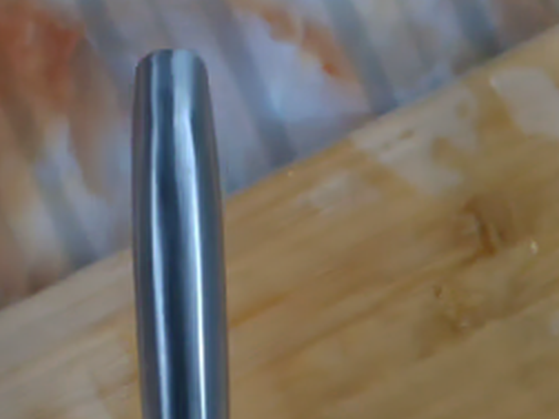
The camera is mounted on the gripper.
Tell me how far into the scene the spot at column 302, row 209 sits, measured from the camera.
34.2 cm
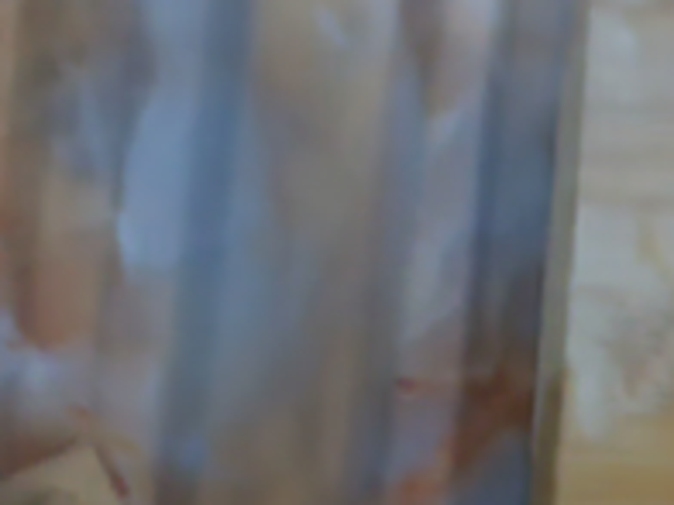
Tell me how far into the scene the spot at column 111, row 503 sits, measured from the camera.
32.1 cm
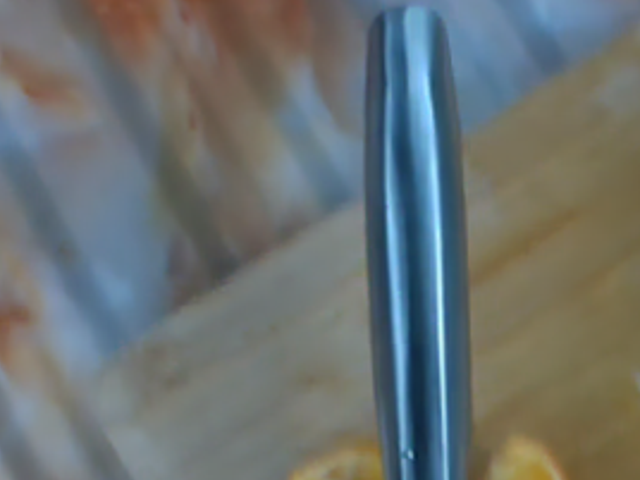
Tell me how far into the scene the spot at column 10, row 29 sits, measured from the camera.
36.0 cm
